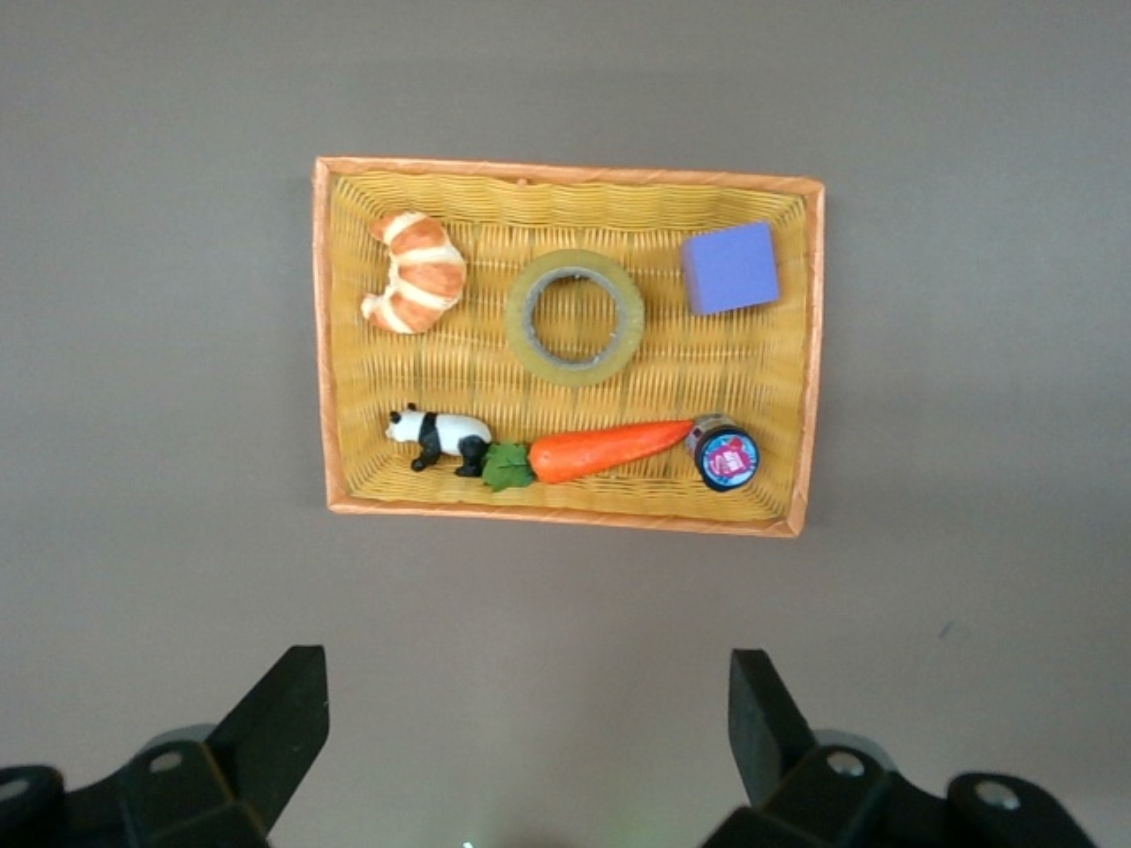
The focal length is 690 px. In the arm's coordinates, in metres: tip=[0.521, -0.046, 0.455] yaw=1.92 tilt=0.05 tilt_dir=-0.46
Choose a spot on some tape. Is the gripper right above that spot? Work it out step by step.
Tape: at (555, 265)
Where the gripper would land: (576, 443)
Error right in the picture ≈ -0.013 m
Error up in the picture ≈ 0.147 m
Picture right, in the arm's axes = (cos(yaw), sin(yaw)) = (cos(1.92), sin(1.92)) = (-0.342, 0.940)
Picture up, in the arm's axes = (-sin(yaw), cos(yaw)) = (-0.940, -0.342)
Move = error right · picture right + error up · picture up = -0.013 · (-0.342, 0.940) + 0.147 · (-0.940, -0.342) = (-0.134, -0.062) m
Target = tip + move = (0.521, -0.046) + (-0.134, -0.062) = (0.387, -0.108) m
Distance to move = √((-0.134)² + (-0.062)²) = 0.148 m
Lined up (within 0.02 m)? 0.148 ≥ 0.02, so no
